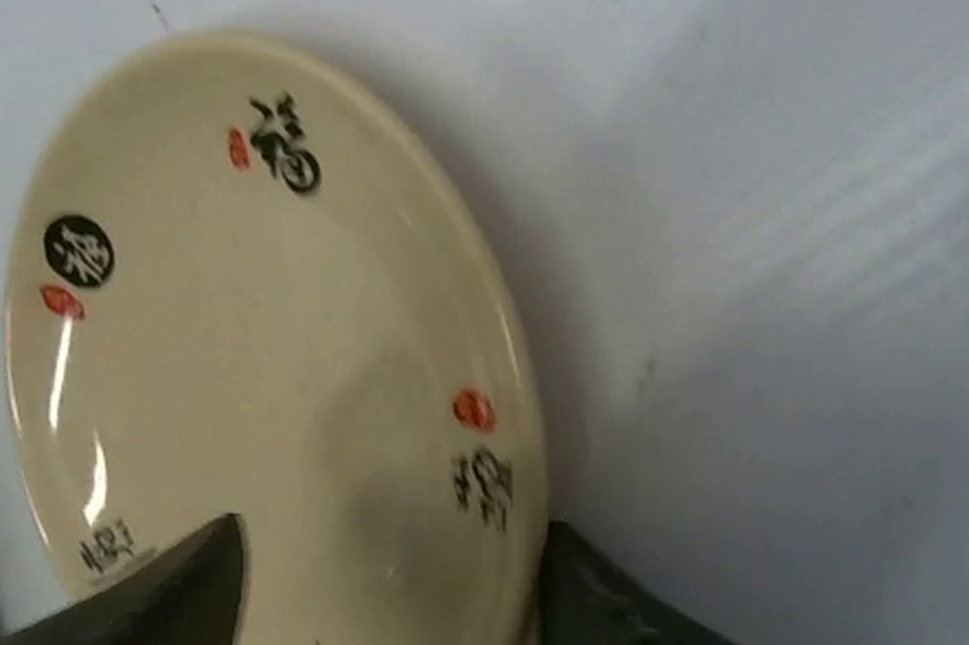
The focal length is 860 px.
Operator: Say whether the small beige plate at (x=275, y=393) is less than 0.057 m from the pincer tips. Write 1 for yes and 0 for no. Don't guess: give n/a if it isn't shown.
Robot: 1
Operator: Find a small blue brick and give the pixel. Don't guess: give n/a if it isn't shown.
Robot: n/a
